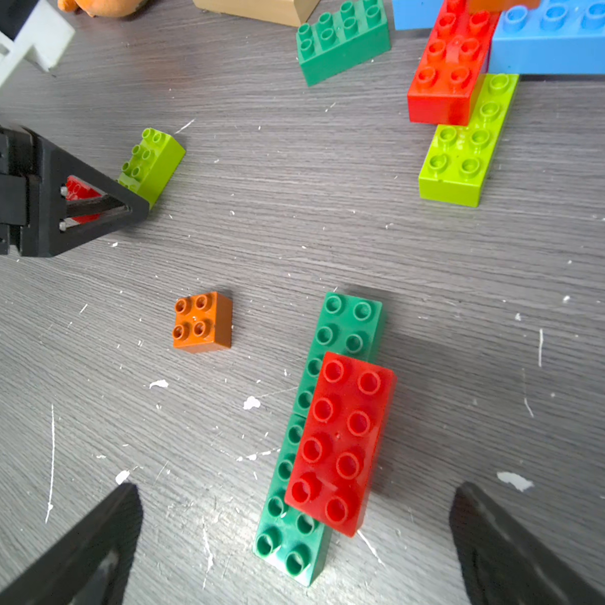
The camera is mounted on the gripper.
Toward the orange-brown square brick @ 203,313, the green brick @ 462,145 must move in the image in this vertical direction: down.
the orange-brown square brick @ 203,313 is the destination; in depth from the camera, the red lego brick @ 327,490 goes farther
If the robot picked up the orange-brown square brick @ 203,313, it would carry it to the red lego brick @ 327,490 by moving it to the right in the frame.
Horizontal move in the image needed to bring the green brick @ 462,145 to the red lego brick @ 327,490: left.
Vertical direction in the photo, the red lego brick @ 327,490 to the orange-brown square brick @ 203,313: up.
